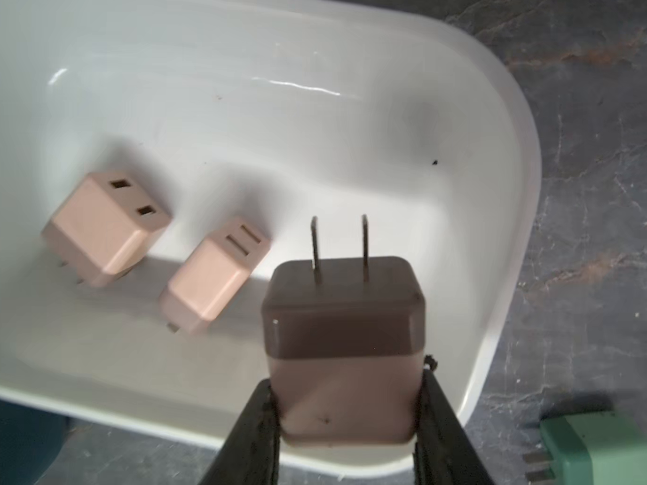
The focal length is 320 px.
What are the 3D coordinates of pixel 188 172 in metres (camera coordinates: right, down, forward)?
(-0.073, -0.036, 0.177)

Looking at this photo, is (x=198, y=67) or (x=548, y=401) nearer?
(x=198, y=67)

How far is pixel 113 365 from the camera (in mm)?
163

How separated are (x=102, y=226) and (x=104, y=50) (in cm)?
8.4

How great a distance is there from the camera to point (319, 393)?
8.3 centimetres

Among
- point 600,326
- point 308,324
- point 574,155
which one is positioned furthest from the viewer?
point 600,326

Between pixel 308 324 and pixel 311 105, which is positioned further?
pixel 311 105

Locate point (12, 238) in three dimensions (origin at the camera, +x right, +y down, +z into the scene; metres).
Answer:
(-0.165, -0.003, 0.178)

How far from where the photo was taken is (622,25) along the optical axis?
131 millimetres

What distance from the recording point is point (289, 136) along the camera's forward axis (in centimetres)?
16.4

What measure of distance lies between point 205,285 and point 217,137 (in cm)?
7.3

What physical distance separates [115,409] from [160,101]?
5.41 inches

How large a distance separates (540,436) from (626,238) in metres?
0.12

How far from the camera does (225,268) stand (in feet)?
0.48

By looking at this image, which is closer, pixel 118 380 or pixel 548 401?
pixel 118 380

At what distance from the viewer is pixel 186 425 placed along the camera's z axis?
0.14m

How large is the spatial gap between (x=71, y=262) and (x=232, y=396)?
0.11 m

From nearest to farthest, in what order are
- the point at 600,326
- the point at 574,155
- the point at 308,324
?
the point at 308,324 < the point at 574,155 < the point at 600,326

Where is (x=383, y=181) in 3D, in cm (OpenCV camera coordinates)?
(3.2, -3.0, 16.3)

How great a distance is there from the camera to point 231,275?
0.15 m

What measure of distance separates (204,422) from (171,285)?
58 mm

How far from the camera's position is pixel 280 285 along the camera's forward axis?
0.278 feet

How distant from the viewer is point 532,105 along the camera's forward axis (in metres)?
0.14
